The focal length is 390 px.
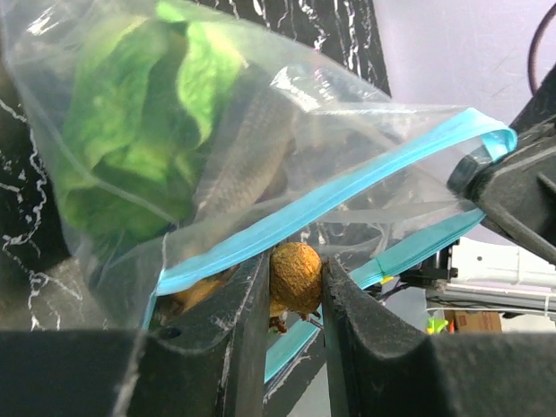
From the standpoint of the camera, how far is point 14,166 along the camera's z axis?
26.6cm

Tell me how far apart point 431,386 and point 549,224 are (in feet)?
0.591

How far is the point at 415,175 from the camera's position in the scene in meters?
0.144

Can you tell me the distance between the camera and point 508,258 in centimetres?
51.8

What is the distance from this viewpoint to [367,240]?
16.6 cm

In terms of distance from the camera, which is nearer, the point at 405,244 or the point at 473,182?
the point at 473,182

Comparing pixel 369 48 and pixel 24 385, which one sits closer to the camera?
pixel 24 385

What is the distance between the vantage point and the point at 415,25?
0.713 m

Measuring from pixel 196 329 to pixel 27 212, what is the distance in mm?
250

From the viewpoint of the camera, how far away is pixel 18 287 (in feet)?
0.873

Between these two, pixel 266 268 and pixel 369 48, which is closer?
pixel 266 268

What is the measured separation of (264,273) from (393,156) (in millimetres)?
56

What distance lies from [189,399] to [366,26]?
2.426 feet

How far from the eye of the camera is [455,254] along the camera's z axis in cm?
53.9

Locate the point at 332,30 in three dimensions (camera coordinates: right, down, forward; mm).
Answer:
(83, -270, 585)

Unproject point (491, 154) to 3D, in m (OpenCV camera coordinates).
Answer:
(0.079, -0.020, 0.138)

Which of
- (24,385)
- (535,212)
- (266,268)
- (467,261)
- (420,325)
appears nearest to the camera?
(24,385)

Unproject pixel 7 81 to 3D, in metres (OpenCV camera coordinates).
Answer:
(-0.178, -0.084, 0.264)

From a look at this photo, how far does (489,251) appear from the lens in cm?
52.7

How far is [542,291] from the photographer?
0.694 m

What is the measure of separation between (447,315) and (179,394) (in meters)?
1.110

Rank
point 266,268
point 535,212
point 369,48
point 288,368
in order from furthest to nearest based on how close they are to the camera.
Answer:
1. point 369,48
2. point 288,368
3. point 535,212
4. point 266,268

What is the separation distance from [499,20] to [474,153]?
25.86 inches
